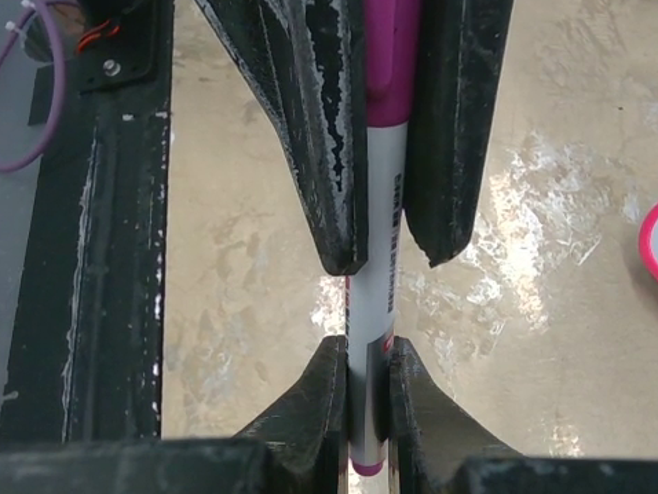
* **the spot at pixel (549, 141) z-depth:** 35 cm.
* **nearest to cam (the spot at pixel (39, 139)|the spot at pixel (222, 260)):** The spot at pixel (222, 260).
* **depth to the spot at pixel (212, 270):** 38 cm.
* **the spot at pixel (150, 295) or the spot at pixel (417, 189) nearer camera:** The spot at pixel (417, 189).
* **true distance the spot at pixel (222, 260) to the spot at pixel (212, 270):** 1 cm.
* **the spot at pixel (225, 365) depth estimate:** 35 cm.
